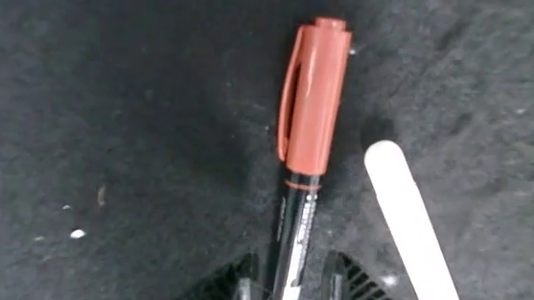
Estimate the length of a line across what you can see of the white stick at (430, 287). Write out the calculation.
Real span ≈ 1.3 cm
Edges: (416, 293), (451, 280)
Span in the image = √((451 - 416)² + (293 - 280)²) = 37 px
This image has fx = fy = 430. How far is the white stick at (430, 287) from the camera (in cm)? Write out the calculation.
Distance = focal length × real span / span in the image = 430 × 1.3 / 37 = 15.1 cm
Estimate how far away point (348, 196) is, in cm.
14.3
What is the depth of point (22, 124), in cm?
13.2
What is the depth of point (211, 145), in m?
0.14
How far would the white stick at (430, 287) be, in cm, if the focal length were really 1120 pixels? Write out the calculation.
Distance = focal length × real span / span in the image = 1120 × 1.3 / 37 = 39.4 cm
